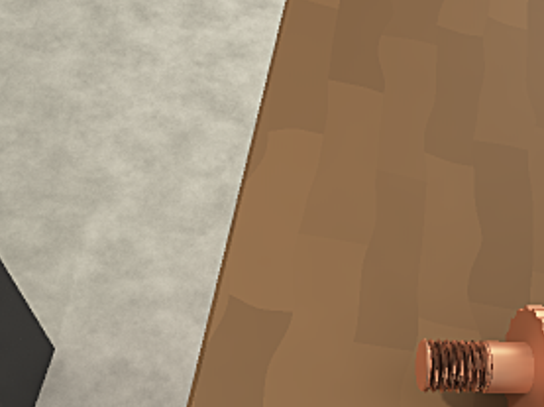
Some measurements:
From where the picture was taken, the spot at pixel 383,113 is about 34 centimetres away.
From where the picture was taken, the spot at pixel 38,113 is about 139 centimetres away.
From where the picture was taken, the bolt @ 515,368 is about 24 centimetres away.
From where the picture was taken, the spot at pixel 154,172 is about 134 centimetres away.
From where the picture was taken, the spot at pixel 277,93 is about 35 centimetres away.
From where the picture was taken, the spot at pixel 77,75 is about 144 centimetres away.
